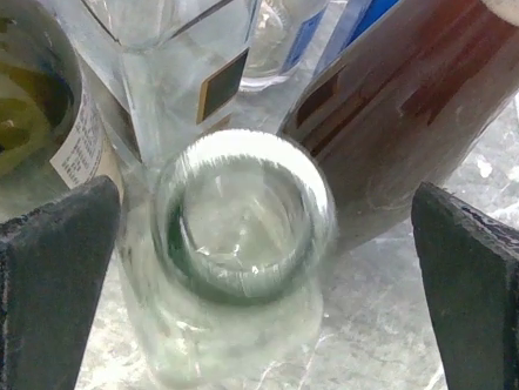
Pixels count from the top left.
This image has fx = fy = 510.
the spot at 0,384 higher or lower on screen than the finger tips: Lower.
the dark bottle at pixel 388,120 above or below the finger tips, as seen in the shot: Above.
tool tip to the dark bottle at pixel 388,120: 1.7 inches.
